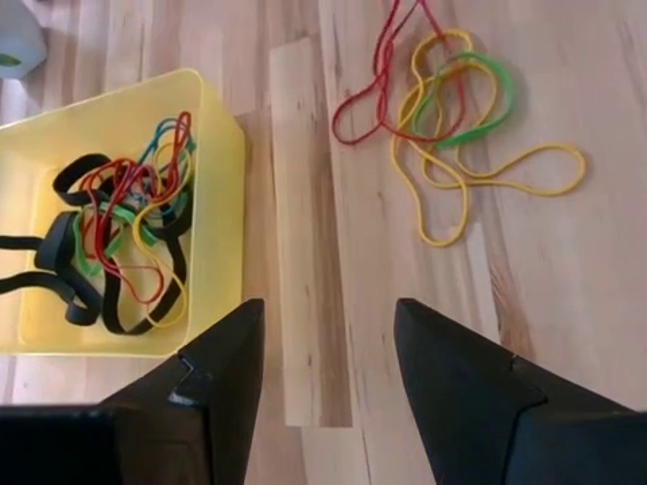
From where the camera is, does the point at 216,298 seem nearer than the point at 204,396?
No

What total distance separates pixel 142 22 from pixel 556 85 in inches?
14.35

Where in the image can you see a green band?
(477, 115)

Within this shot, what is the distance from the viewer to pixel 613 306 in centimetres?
22.3

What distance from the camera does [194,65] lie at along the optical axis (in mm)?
371

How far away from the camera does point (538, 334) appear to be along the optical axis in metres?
0.23

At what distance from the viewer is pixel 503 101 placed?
10.53 inches

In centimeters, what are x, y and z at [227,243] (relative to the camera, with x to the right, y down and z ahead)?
(-6.4, 0.0, 28.7)

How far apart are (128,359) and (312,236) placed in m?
0.17

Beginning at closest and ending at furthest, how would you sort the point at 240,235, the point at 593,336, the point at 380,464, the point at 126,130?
the point at 593,336 → the point at 380,464 → the point at 240,235 → the point at 126,130

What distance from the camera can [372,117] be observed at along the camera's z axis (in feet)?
0.97

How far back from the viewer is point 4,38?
39.8 cm

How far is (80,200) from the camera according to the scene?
13.98 inches

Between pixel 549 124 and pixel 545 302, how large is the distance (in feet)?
0.33

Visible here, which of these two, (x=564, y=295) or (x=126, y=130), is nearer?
(x=564, y=295)

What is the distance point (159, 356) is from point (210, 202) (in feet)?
0.39

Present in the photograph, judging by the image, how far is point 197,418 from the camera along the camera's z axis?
55 millimetres

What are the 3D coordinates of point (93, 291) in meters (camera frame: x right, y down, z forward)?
(-0.187, 0.040, 0.342)
